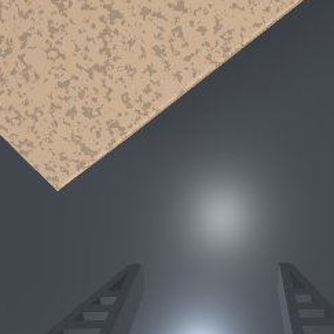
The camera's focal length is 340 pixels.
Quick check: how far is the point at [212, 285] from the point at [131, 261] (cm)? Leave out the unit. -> 5.2
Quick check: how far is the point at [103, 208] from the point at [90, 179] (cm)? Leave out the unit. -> 1.8
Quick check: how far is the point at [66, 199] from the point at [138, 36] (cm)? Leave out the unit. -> 13.5
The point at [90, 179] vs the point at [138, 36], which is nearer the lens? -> point at [138, 36]
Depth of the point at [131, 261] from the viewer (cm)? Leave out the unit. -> 21.6
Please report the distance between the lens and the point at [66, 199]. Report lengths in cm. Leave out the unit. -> 21.1
